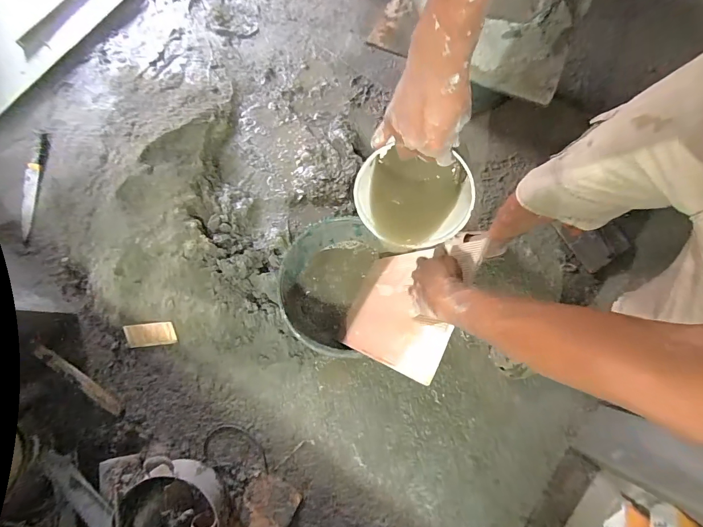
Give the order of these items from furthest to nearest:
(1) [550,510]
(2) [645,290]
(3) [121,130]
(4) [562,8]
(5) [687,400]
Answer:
1. (3) [121,130]
2. (1) [550,510]
3. (4) [562,8]
4. (2) [645,290]
5. (5) [687,400]

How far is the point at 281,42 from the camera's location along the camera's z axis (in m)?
1.335

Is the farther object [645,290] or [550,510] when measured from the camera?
[550,510]

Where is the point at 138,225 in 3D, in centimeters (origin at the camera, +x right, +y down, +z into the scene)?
(-64.9, -11.7, 105.6)

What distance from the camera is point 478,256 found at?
0.520 m

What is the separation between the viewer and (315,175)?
1.152m

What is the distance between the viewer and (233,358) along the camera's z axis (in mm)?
1073

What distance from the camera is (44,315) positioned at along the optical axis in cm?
106.7

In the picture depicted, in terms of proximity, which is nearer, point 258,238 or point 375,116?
point 258,238

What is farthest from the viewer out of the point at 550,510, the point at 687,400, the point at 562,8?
the point at 550,510

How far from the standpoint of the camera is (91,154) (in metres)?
1.243

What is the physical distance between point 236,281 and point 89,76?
3.473 ft

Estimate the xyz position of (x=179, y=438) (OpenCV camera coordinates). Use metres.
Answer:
(-0.528, 0.538, 1.062)

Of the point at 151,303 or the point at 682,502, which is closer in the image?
the point at 682,502

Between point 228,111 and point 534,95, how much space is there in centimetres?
98.8

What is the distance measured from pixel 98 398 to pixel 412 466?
986 mm

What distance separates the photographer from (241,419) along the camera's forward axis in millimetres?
1057

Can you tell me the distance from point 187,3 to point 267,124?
0.672m

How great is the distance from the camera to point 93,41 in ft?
4.498

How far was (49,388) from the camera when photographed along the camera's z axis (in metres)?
1.036

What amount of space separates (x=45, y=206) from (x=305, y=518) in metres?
1.382

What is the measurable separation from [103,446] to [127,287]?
48.9cm

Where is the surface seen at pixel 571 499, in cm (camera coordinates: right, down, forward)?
(66.6, 71.6, 104.9)
